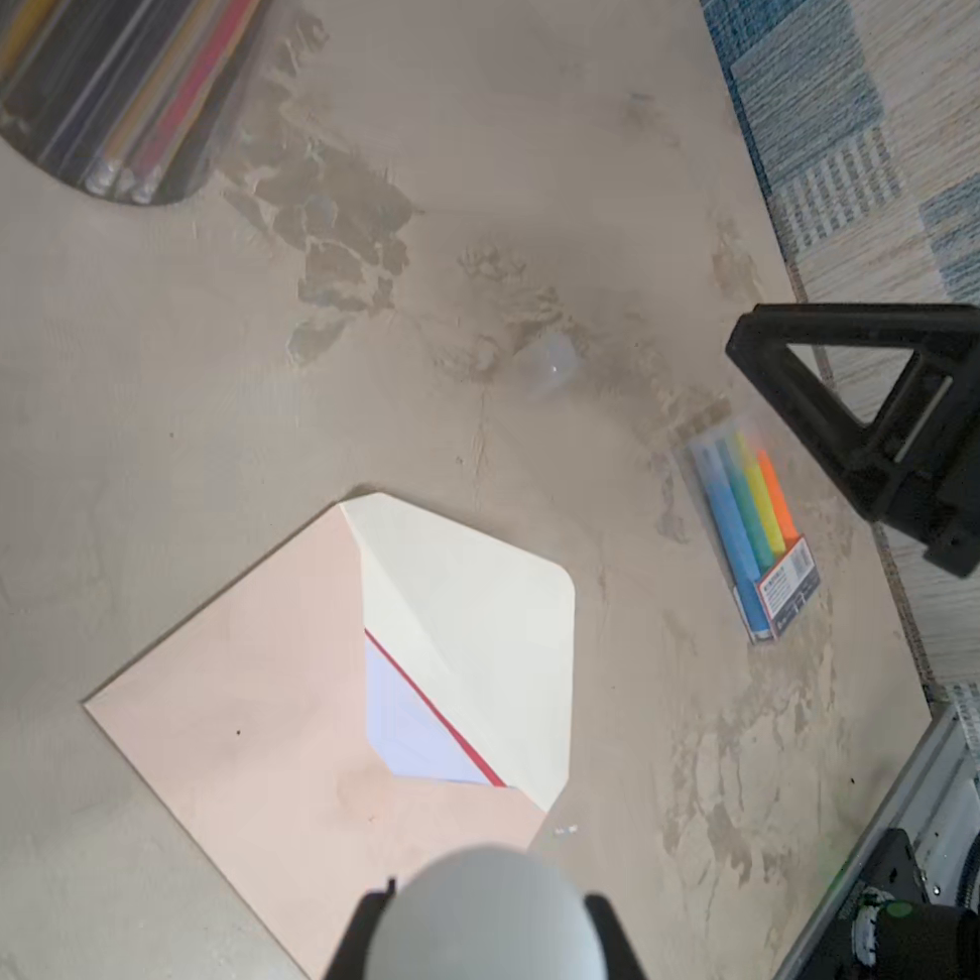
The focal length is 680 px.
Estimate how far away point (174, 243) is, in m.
0.25
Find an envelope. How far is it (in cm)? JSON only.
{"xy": [341, 726], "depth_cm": 25.3}
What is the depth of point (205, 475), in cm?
24.2
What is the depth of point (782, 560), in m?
0.47
